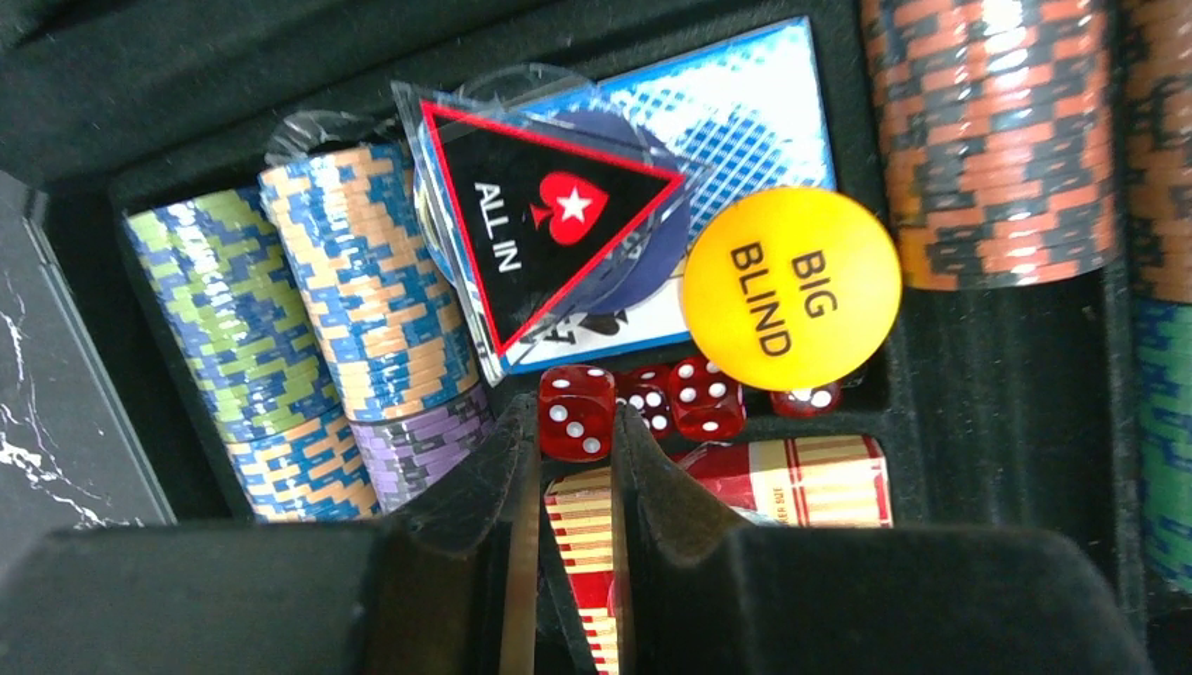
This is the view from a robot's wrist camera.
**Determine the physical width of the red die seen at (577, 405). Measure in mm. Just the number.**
17

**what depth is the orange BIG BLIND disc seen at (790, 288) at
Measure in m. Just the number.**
0.139

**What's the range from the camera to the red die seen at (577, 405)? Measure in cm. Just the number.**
13.8

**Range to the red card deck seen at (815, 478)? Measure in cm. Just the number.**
15.2

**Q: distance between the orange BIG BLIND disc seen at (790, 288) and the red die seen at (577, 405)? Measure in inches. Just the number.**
2.2

